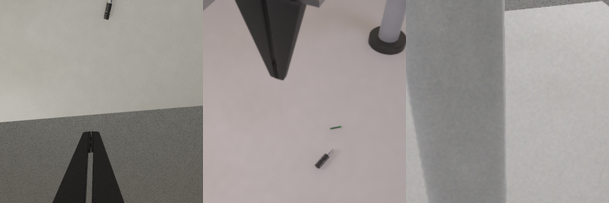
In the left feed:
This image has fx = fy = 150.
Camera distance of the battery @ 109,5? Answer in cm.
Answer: I'd say 29 cm.
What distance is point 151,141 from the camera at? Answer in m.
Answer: Somewhere near 1.74 m.
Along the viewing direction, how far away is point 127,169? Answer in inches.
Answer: I'd say 83 in.
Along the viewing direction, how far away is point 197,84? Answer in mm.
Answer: Somewhere near 428 mm.
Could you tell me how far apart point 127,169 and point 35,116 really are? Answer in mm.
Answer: They're about 1961 mm apart.
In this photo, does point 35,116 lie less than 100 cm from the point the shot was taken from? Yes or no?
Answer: Yes
